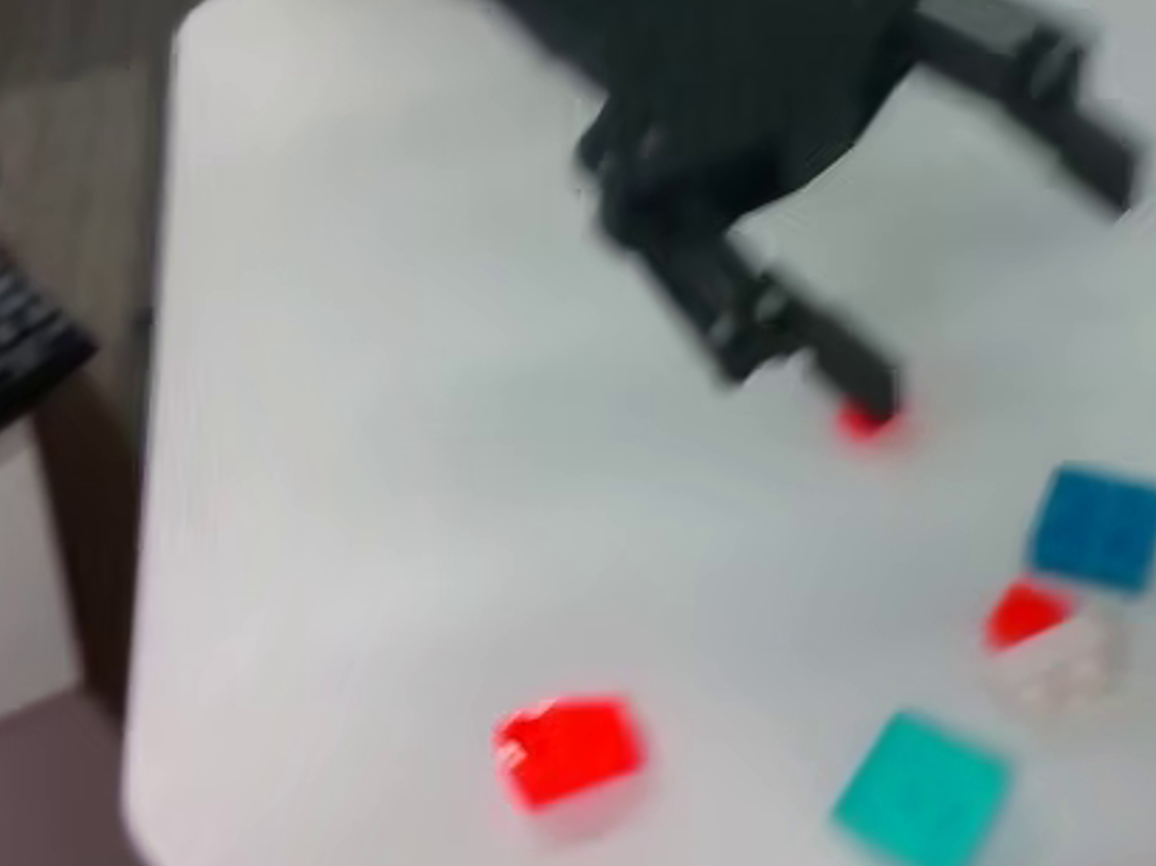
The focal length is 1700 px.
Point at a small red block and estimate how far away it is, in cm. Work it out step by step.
Position in the image: (556, 748)
Opposite edges: (505, 770), (633, 719)
Apparent size = √((633 - 505)² + (770 - 719)²) = 138 px
Actual size ≈ 3.4 cm
Distance from the camera = focal length × actual size / apparent size = 1700 × 3.4 / 138 = 41.9 cm
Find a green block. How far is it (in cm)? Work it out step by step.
Position in the image: (926, 791)
Opposite edges: (862, 762), (989, 831)
Apparent size = √((989 - 862)² + (831 - 762)²) = 145 px
Actual size ≈ 3.4 cm
Distance from the camera = focal length × actual size / apparent size = 1700 × 3.4 / 145 = 39.9 cm
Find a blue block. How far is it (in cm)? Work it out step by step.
Position in the image: (1095, 534)
Opposite edges: (1086, 579), (1110, 478)
Apparent size = √((1110 - 1086)² + (579 - 478)²) = 104 px
Actual size ≈ 2.8 cm
Distance from the camera = focal length × actual size / apparent size = 1700 × 2.8 / 104 = 45.8 cm
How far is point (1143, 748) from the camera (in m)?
0.406
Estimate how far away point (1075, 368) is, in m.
0.492
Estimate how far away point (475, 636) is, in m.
0.461
